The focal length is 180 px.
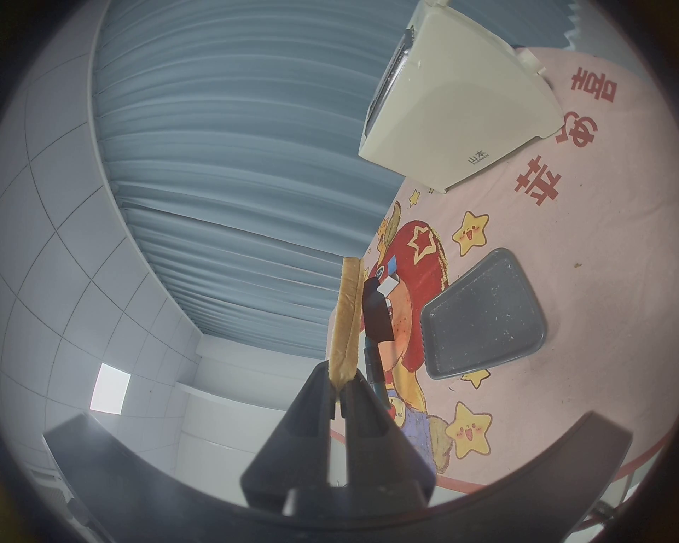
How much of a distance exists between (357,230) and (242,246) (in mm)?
883

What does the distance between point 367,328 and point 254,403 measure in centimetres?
388.4

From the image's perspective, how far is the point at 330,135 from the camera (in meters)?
0.755

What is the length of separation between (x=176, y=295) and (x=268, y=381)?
235.6 centimetres

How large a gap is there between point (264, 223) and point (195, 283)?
142.3 cm

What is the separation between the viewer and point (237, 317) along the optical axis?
2366 millimetres

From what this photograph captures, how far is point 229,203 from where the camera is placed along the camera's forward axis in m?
1.050

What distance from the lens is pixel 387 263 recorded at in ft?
1.462

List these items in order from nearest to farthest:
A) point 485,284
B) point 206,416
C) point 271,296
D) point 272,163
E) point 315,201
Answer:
point 485,284 → point 272,163 → point 315,201 → point 271,296 → point 206,416

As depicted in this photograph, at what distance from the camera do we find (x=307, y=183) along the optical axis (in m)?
0.938

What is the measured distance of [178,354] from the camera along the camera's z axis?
2377mm

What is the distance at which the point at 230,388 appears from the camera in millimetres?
2901

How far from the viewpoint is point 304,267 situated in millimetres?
1441

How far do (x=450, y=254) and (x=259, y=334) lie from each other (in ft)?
10.240

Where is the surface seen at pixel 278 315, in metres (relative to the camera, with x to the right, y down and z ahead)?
(-0.752, 0.558, 2.169)

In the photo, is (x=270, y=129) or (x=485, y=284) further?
(x=270, y=129)

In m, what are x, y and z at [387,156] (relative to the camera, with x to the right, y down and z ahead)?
(0.067, -0.160, 0.227)

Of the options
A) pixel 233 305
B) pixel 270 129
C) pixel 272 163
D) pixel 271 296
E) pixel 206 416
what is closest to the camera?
pixel 270 129

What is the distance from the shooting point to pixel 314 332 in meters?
2.481

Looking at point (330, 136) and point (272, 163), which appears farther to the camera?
point (272, 163)

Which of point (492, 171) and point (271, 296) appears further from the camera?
point (271, 296)

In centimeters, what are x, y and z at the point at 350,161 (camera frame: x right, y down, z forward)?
(5.7, -55.1, 83.9)

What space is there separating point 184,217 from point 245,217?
55.7 centimetres
